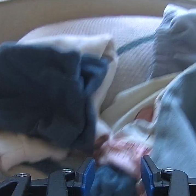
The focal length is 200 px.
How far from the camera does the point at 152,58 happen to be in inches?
12.13

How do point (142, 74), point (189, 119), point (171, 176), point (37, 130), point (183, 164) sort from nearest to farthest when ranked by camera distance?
point (171, 176) → point (183, 164) → point (189, 119) → point (37, 130) → point (142, 74)

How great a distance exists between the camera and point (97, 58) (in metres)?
0.24

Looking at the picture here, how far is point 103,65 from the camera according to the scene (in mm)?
244

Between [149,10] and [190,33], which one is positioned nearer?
[190,33]

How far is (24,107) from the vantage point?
0.870 feet

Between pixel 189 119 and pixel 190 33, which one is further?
pixel 190 33

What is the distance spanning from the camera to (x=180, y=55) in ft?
0.86

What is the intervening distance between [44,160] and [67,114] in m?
0.07

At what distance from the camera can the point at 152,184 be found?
8.5cm

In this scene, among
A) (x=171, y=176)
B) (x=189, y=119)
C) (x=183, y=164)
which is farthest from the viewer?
(x=189, y=119)

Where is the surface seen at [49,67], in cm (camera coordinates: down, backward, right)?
(-3.5, -22.5, -5.6)

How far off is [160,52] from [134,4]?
0.32 meters

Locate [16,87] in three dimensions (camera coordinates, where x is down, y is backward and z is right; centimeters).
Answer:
(-1.6, -26.3, -11.2)

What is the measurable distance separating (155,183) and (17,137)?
21.1 cm

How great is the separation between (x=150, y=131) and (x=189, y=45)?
144 mm

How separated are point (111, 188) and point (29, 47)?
0.18 metres

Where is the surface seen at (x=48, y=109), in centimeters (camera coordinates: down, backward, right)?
(1.3, -24.6, -6.2)

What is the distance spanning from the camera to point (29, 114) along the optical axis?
261mm

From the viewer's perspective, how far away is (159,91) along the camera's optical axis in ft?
0.80

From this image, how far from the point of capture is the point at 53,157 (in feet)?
0.77

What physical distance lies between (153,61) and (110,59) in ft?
0.20

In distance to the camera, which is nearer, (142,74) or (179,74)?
(179,74)
